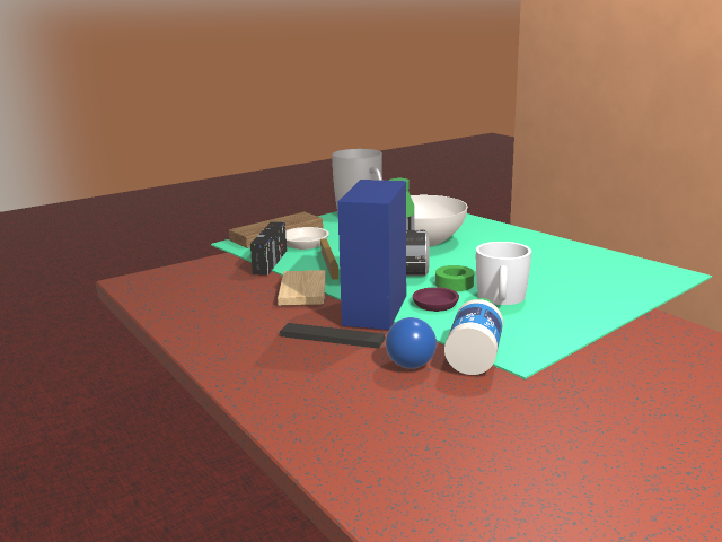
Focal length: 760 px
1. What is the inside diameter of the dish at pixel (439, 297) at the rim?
About 2.1in
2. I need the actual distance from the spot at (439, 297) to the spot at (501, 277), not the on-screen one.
About 4.1in
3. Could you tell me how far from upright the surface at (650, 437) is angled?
About 90°
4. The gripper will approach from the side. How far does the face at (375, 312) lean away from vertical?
About 0°
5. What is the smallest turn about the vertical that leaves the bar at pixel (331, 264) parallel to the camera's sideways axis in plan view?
About 80°
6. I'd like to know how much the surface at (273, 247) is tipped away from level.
About 90°
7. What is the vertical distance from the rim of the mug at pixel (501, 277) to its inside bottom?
About 2.4in
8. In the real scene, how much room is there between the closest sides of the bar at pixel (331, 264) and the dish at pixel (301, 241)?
About 0.4in
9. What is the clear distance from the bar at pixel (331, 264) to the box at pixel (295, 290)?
About 0.3in
